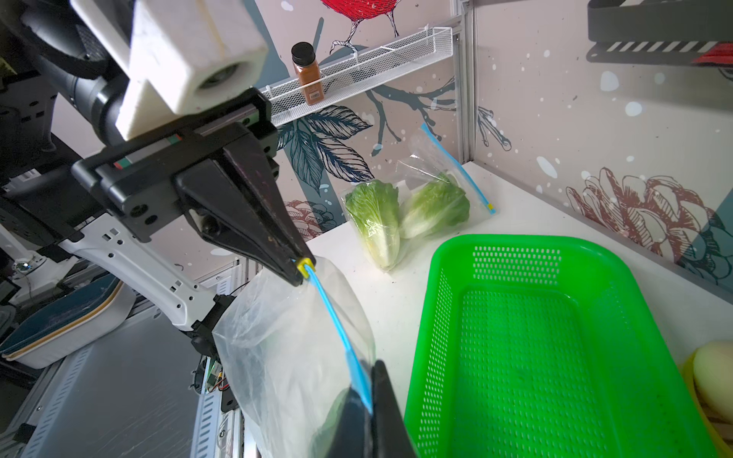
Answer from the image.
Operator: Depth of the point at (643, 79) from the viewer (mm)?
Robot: 419 mm
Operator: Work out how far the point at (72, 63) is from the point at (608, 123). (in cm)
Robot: 71.9 cm
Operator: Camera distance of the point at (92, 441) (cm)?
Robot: 48.9 cm
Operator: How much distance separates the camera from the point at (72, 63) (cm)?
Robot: 15.1 cm
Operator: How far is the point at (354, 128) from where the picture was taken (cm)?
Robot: 72.0 cm
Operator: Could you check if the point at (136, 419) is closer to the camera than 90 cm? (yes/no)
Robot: yes
